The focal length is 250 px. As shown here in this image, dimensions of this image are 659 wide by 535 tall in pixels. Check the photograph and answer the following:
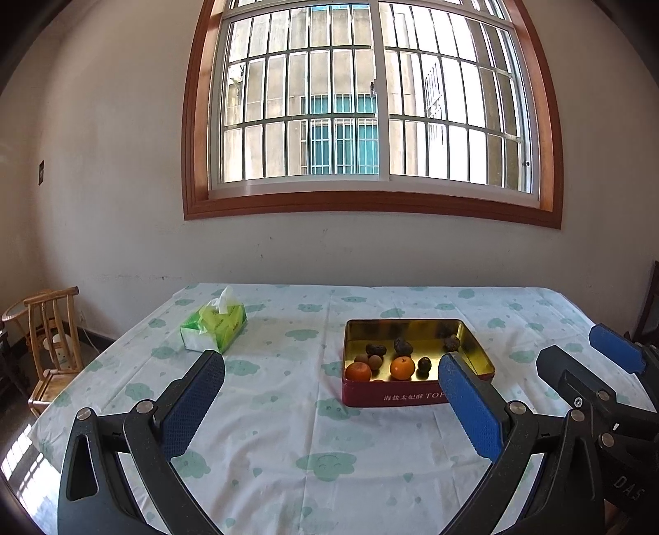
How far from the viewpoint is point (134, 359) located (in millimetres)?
393

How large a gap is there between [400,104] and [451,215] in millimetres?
541

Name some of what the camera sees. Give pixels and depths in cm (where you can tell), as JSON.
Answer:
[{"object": "wooden chair", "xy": [51, 346]}, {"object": "large barred window", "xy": [371, 103]}, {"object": "green tissue box", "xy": [213, 327], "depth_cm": 44.6}]

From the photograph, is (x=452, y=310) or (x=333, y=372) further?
(x=452, y=310)

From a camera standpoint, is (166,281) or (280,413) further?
(166,281)

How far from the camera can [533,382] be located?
1.048 feet

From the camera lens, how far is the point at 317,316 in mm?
600

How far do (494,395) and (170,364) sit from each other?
0.509 metres

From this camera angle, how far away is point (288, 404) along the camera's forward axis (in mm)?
339

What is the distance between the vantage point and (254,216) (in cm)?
85.5

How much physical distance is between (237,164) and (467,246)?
3.337ft

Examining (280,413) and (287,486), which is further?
(280,413)

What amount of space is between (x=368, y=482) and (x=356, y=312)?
0.428 meters

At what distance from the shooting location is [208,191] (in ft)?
3.034

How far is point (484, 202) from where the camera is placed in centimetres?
74.8

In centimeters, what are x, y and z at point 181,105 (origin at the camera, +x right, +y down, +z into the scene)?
(-61.5, -71.2, 71.6)

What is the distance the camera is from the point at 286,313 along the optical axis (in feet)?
2.022

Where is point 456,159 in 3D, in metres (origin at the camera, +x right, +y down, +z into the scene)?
(0.545, -0.523, 0.917)
